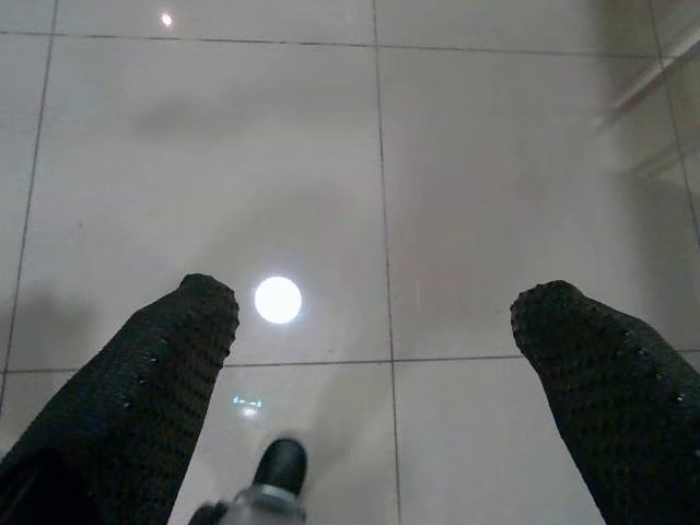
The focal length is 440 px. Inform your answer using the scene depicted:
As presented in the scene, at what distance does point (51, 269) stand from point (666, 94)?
113.3cm

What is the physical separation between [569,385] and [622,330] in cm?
1.5

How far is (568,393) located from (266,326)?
1.998ft

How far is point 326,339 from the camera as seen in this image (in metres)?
0.67

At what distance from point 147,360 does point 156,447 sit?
0.53 inches

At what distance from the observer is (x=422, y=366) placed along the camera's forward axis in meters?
0.68

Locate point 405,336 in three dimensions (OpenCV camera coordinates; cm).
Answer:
(8.8, 12.1, 68.7)

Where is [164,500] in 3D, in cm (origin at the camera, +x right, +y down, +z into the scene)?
(-2.9, 3.9, 7.1)

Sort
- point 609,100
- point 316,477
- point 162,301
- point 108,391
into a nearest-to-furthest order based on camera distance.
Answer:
1. point 108,391
2. point 162,301
3. point 316,477
4. point 609,100

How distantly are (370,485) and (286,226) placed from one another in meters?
0.40

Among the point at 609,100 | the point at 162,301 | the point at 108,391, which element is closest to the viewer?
the point at 108,391

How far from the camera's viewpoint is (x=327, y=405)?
650 mm

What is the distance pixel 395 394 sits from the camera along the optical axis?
66.4 cm

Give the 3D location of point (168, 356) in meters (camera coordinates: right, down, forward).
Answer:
(-0.029, 0.016, 0.072)

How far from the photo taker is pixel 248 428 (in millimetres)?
633

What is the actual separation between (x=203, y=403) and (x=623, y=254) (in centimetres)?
90.3

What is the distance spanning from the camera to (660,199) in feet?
2.73

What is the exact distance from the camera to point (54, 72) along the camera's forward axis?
72.5cm

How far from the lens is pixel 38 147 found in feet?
2.28

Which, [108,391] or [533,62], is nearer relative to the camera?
[108,391]

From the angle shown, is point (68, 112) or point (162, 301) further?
point (68, 112)

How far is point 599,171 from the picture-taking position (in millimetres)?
831
